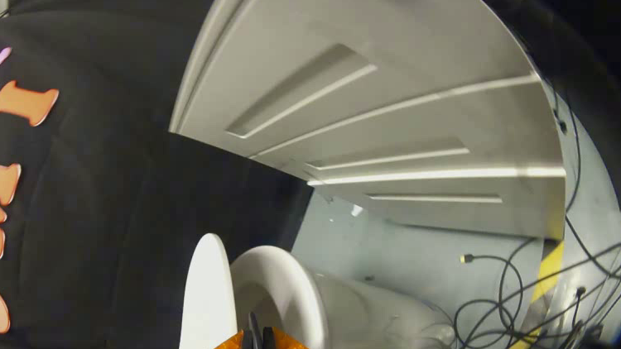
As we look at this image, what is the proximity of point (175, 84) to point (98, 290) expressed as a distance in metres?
0.983

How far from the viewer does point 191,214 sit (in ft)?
3.168

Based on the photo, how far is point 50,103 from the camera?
0.603 metres

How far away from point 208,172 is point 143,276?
0.549 meters

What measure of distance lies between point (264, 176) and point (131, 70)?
758mm

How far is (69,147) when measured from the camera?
2.181ft

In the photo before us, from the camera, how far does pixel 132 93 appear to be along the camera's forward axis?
2.641 feet

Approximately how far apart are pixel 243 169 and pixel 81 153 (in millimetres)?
645

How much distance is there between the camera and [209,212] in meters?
1.009

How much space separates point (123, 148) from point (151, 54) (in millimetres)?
451

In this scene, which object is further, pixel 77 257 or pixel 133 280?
pixel 133 280

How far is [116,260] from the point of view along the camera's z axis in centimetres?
77.0

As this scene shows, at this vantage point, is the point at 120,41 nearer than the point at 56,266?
No

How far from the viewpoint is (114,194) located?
2.543 feet

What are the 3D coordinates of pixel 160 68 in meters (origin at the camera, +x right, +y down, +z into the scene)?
(-0.538, -0.509, 0.866)

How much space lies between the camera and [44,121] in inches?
23.27

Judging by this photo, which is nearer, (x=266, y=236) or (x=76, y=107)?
(x=76, y=107)

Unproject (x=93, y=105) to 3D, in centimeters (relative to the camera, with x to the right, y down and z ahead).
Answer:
(-73.4, -33.7, 71.4)

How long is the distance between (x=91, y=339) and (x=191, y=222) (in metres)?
0.808

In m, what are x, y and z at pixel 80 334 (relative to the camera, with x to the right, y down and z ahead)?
(-0.963, 0.745, 0.636)

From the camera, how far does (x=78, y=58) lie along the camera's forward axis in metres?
0.650
